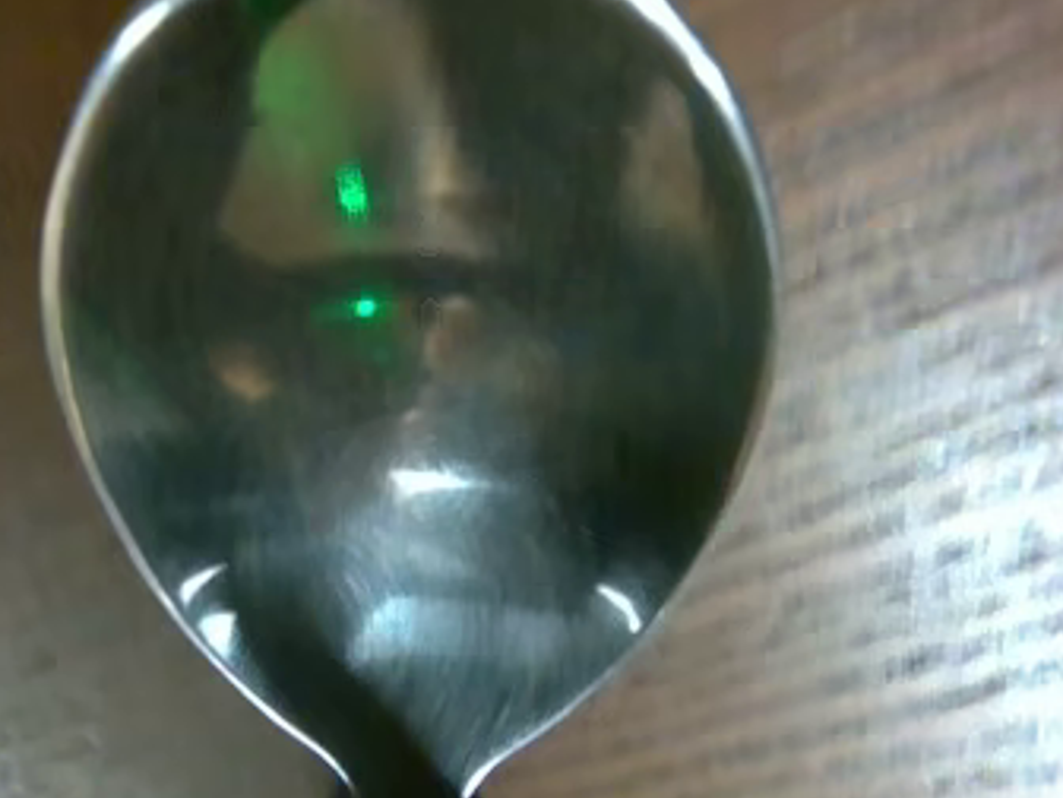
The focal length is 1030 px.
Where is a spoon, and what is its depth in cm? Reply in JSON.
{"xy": [416, 242], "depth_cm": 6.7}
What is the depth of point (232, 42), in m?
0.062
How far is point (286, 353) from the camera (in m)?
0.071
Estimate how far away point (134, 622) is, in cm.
8.2
